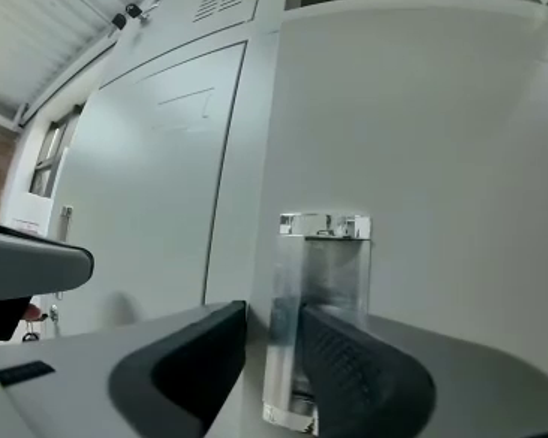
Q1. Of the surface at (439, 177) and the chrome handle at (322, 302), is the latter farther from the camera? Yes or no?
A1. yes

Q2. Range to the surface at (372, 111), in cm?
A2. About 10.7 centimeters.

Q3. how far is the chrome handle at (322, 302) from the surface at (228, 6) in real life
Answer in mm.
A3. Around 283 millimeters, point to point.

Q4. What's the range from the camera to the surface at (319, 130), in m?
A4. Around 0.117 meters.

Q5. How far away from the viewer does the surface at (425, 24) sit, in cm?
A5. Depth: 10.0 centimeters.

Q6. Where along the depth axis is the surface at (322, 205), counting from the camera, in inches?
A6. 4.4 inches, roughly.

